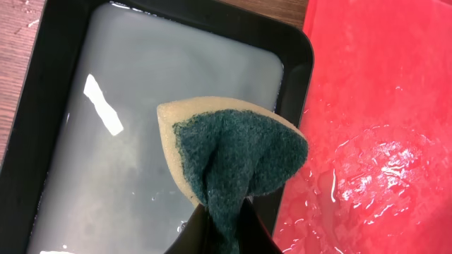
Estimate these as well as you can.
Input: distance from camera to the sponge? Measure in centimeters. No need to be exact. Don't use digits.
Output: Eight centimetres
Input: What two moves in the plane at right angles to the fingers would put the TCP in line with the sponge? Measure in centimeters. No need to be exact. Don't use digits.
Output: Zero centimetres right, then three centimetres up
